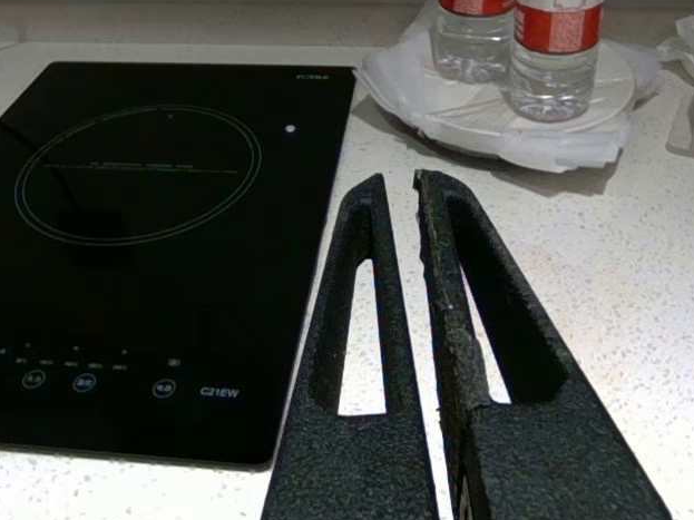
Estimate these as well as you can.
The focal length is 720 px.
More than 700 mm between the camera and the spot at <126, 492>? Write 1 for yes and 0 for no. 0
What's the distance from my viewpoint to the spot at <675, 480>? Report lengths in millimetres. Around 361 mm.
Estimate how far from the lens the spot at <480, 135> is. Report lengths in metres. Around 0.532 m.
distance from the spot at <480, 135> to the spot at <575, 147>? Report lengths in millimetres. Around 71 mm.
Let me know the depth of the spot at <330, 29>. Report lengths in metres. Around 0.709 m.
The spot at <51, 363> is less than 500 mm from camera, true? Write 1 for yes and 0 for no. 1
